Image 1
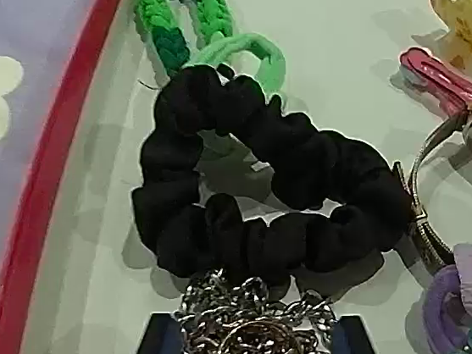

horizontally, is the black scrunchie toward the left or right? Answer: right
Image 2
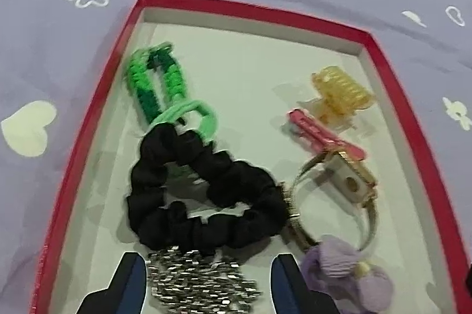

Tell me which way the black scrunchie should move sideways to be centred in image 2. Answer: right
